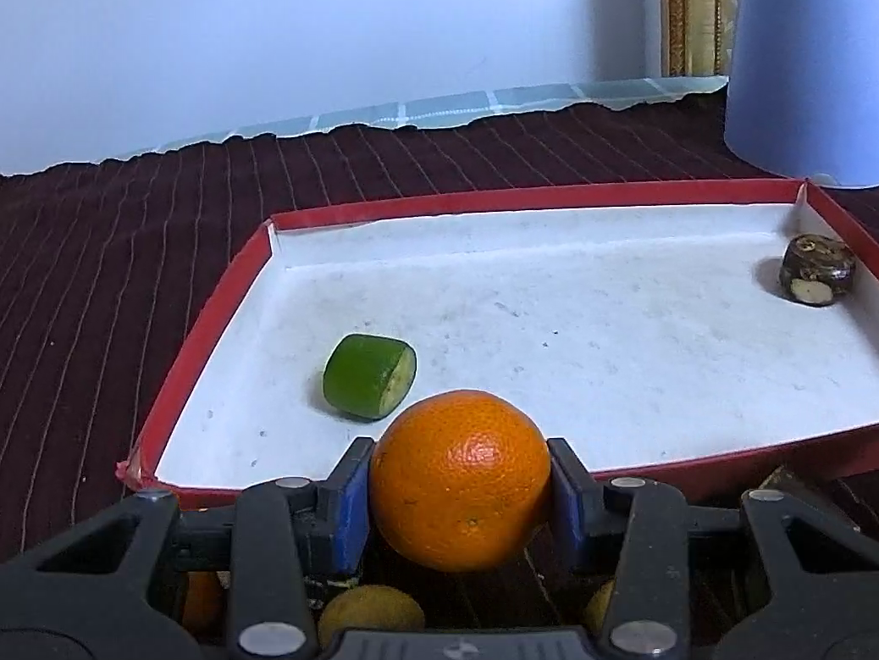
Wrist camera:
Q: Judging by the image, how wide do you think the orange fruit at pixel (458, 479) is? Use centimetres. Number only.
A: 3.7
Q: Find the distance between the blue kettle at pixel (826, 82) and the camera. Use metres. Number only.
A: 0.377
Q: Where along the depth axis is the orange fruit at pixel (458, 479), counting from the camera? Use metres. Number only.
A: 0.121
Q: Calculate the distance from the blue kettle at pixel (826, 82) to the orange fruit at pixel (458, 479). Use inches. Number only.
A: 16.2
